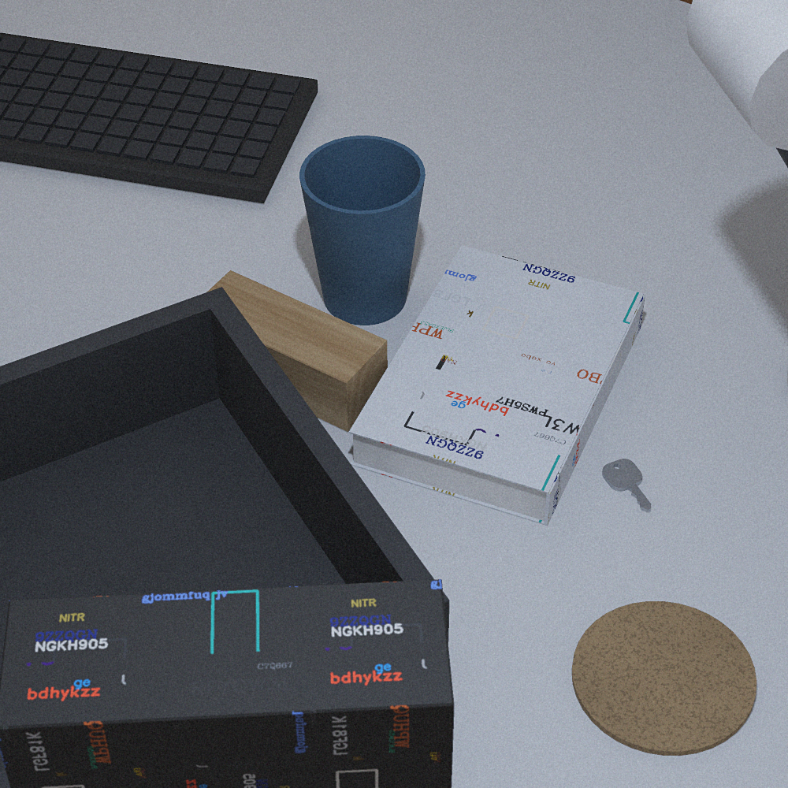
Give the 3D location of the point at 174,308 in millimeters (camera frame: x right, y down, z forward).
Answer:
(-124, -48, 1014)

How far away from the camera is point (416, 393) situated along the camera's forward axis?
3.384 ft

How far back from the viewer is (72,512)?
3.286ft

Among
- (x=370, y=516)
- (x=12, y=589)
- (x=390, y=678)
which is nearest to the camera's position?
(x=390, y=678)

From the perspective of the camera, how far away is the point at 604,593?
3.160 ft

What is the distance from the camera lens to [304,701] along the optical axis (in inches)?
25.76

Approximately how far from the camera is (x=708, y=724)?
0.899m

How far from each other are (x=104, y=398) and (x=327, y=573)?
0.545 ft

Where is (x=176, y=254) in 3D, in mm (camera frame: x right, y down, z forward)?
(-141, -90, 1161)

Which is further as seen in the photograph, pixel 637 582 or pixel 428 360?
pixel 428 360

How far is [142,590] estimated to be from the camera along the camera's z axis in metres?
0.962

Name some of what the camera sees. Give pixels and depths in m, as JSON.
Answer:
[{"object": "key", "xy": [626, 480], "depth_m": 1.016}, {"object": "cup", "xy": [363, 239], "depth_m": 1.052}]

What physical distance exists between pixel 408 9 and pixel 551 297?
0.367m

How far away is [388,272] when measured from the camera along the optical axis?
108.0 centimetres

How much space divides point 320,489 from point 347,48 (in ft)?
1.598

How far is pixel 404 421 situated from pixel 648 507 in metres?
0.145

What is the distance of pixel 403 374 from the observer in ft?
3.420
